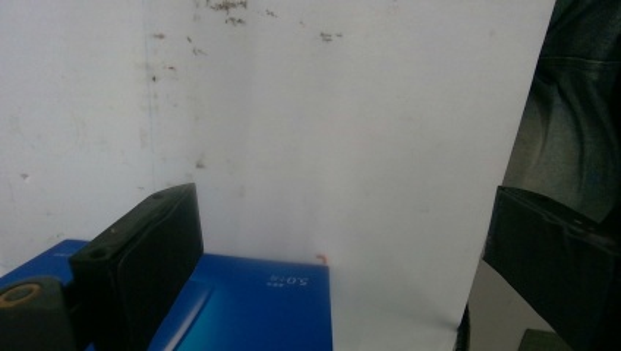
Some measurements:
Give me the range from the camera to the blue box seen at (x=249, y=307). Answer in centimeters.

About 23.2 cm.

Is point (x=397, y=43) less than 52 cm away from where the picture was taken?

Yep.

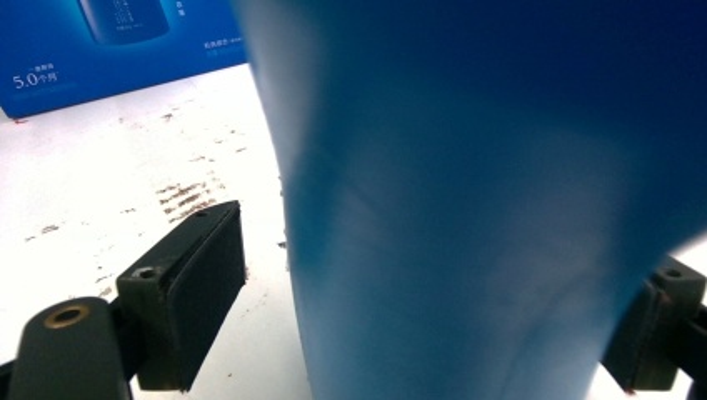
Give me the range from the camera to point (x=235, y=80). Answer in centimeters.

About 38.3 cm.

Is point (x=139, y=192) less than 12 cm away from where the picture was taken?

Nope.

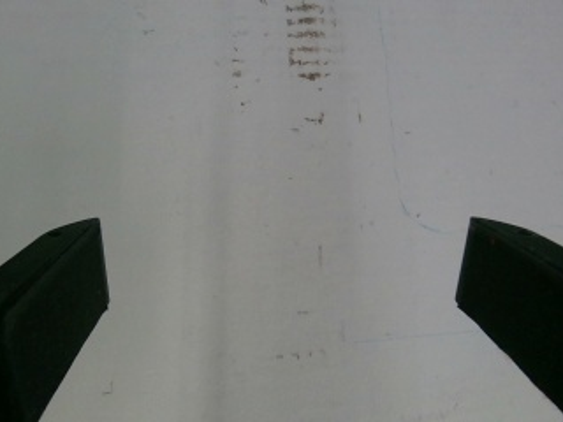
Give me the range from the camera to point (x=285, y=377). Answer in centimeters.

About 24.8 cm.

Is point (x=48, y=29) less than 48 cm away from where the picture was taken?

Yep.

